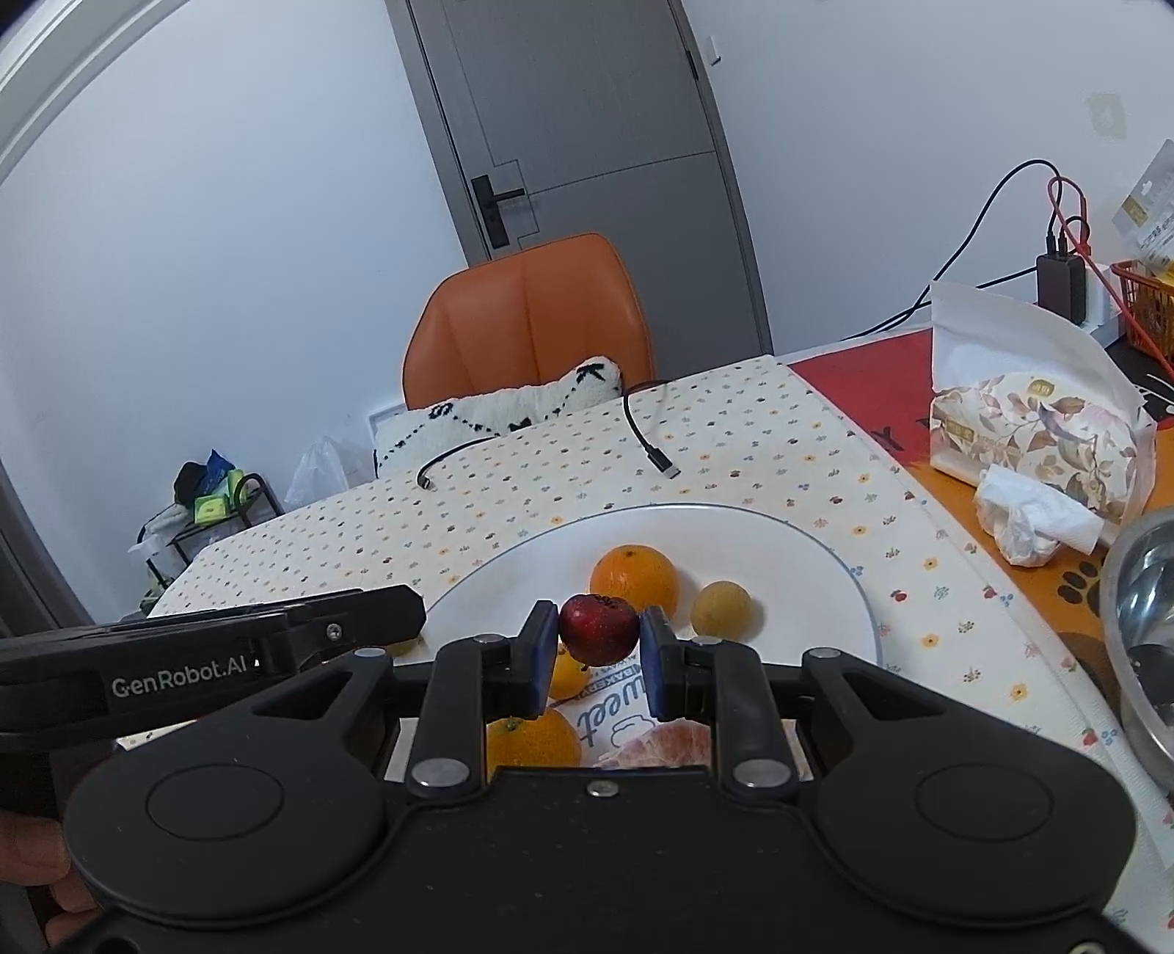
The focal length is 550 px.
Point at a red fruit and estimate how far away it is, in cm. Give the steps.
Position in the image: (596, 627)
Edge pixels: (599, 596), (599, 665)
Span in pixels = 665 − 596 = 69 px
Real span ≈ 1.7 cm
Depth = focal length × real span ÷ span in pixels = 550 × 1.7 ÷ 69 = 13.6 cm
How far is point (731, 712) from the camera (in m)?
0.072
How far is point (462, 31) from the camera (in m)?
1.195
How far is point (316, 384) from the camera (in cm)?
163.7
